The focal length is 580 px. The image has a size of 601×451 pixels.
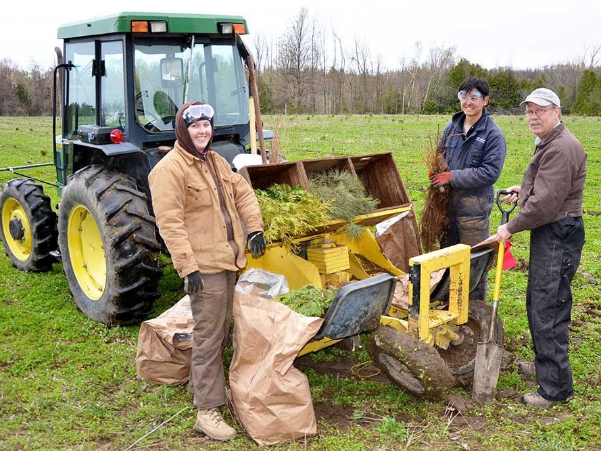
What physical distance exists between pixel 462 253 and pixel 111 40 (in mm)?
3413

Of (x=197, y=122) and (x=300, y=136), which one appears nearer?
(x=197, y=122)

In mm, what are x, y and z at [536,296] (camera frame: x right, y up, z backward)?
(1542, -464, -3819)

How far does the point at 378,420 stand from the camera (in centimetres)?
365

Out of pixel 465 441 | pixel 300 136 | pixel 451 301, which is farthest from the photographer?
pixel 300 136

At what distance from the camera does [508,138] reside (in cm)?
1804

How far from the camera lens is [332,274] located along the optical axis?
15.1 ft

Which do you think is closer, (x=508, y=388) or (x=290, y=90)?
(x=508, y=388)

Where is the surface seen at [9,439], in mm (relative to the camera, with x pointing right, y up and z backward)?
(-1719, -1267, -3434)

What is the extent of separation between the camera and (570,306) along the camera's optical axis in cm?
381

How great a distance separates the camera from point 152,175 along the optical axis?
340 cm

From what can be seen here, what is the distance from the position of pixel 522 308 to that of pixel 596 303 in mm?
714

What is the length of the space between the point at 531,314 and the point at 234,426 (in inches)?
81.7

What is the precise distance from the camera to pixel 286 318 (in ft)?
11.4

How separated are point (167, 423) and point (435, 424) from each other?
1.65 meters

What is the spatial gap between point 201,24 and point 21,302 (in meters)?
3.16

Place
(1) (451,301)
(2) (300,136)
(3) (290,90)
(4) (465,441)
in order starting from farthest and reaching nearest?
(3) (290,90), (2) (300,136), (1) (451,301), (4) (465,441)

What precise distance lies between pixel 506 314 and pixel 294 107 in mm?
27962

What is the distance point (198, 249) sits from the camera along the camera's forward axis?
3.51 m

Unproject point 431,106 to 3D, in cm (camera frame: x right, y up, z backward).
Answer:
(883, 802, -3931)

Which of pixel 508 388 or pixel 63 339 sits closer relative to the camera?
pixel 508 388

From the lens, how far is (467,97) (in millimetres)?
4450

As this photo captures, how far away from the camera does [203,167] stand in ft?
11.6
